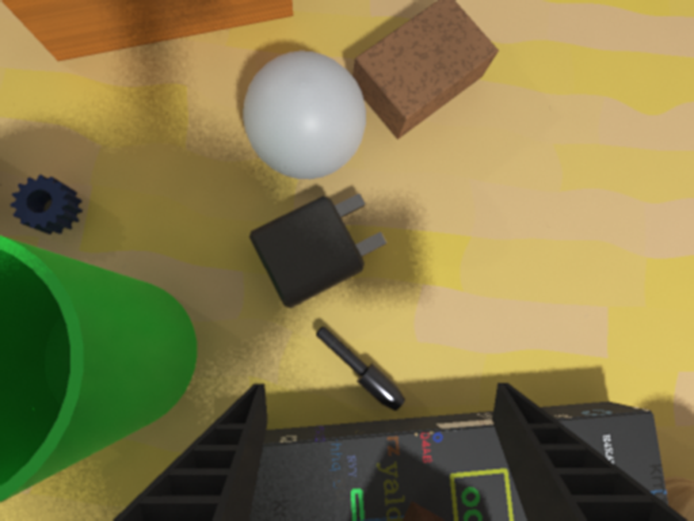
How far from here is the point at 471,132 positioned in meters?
0.253

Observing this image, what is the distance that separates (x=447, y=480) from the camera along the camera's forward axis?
0.635 ft

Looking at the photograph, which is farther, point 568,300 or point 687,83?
point 687,83

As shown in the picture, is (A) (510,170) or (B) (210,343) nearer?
(B) (210,343)

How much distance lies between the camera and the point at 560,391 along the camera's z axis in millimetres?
233

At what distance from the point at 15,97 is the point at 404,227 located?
21.1cm

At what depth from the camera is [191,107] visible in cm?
24.5

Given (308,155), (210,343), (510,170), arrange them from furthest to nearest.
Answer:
(510,170), (210,343), (308,155)

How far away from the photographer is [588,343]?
238 millimetres

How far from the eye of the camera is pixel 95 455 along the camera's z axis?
0.704 ft

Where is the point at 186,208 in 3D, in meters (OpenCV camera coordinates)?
(-0.081, -0.026, 0.236)

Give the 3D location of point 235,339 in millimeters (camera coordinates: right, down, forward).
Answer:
(-55, 39, 227)

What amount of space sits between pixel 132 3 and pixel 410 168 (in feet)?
0.509

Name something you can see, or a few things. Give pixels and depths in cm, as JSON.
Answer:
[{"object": "ball", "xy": [304, 114], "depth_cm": 19.0}, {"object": "gear", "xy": [37, 201], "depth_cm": 22.5}, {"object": "box", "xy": [423, 65], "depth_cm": 22.9}, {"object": "mug", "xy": [110, 361], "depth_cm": 13.0}, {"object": "plug", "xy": [365, 372], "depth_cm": 22.0}]

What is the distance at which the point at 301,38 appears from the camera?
25.5 cm

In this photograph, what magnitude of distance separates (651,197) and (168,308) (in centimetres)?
25.5

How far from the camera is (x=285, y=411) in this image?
22.3 centimetres

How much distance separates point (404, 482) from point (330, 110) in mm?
157
